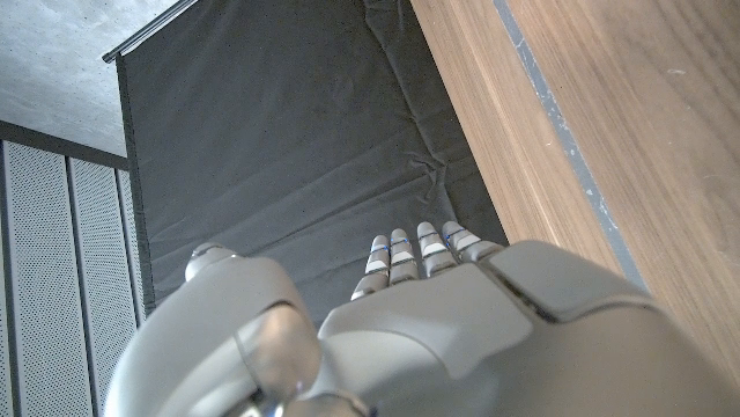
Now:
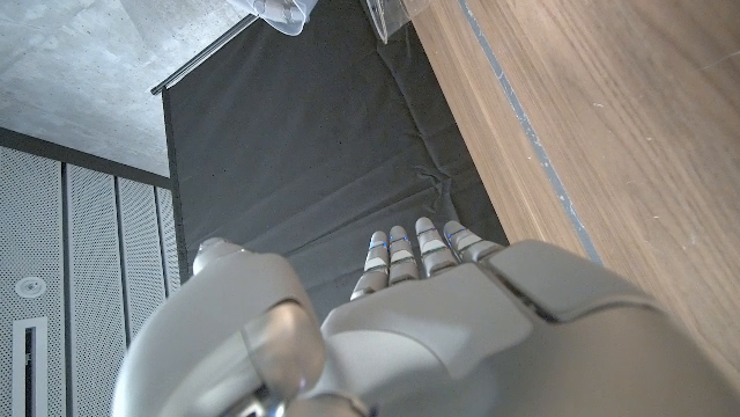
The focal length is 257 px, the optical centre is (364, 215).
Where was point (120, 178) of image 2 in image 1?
[73, 160]
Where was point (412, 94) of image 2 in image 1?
[404, 71]
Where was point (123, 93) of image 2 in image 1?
[68, 59]
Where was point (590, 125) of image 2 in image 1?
[654, 101]
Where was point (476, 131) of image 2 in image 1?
[478, 114]
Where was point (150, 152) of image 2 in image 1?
[109, 130]
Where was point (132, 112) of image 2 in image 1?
[82, 83]
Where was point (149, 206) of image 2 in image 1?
[109, 192]
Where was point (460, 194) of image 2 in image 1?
[456, 183]
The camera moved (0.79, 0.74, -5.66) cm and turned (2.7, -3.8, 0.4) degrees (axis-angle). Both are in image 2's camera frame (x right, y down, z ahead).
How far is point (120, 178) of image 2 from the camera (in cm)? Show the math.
Same point in image 1: (73, 160)
Lens distortion: small
Without the rotation = (73, 160) rotated by (-2.7, 3.8, -0.4) degrees = (111, 178)
Parallax in x = 111 - 120 = -9 px, too small to triangulate
Depth by eye ~ 136.5 cm
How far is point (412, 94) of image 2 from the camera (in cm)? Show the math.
Same point in image 1: (404, 71)
Lens distortion: small, but non-square pixels can throw off triangulation
Depth by eye ~ 64.0 cm
